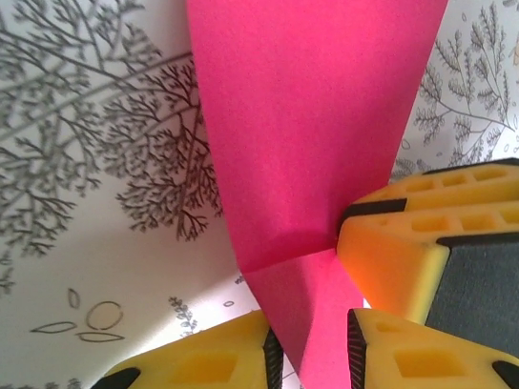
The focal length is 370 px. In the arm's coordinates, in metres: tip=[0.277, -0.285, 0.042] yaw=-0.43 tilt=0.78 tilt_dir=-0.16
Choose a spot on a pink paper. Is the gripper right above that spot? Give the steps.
Pink paper: pixel (305, 103)
Spot straight below the gripper: (285, 306)
Offset right in the image ≈ 0.018 m
Offset up in the image ≈ 0.054 m
Image right, in the arm's axes = (cos(yaw), sin(yaw)) = (cos(-0.43), sin(-0.43)) = (0.909, -0.417)
Image up, in the arm's axes = (-sin(yaw), cos(yaw)) = (0.417, 0.909)
Move = offset right × image right + offset up × image up = 0.018 × (0.909, -0.417) + 0.054 × (0.417, 0.909) = (0.039, 0.042) m
Target = tip + move = (0.277, -0.285) + (0.039, 0.042) = (0.316, -0.243) m
Length of the move = √(0.039² + 0.042²) = 0.057 m
Lined up (within 0.02 m)? 0.057 ≥ 0.02, so no
